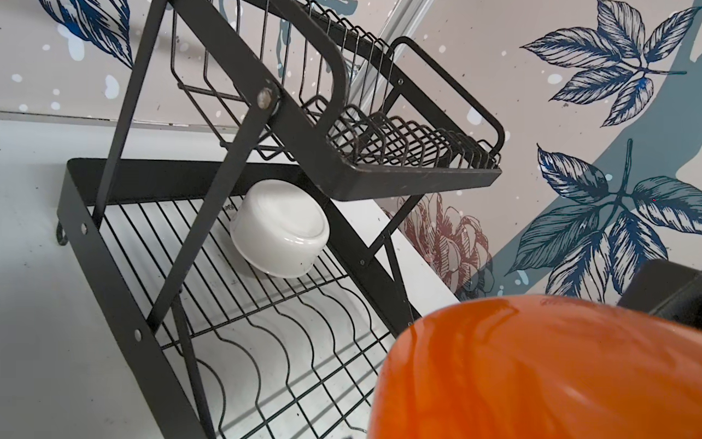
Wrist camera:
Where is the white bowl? It is upside down on the lower tier of the black dish rack.
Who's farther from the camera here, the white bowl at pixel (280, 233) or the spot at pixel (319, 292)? The spot at pixel (319, 292)
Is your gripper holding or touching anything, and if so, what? A smooth orange object is right by my gripper, but I can't see clearly whether I'm holding it.
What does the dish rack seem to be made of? It seems to be made of black metal, with bars and wires.
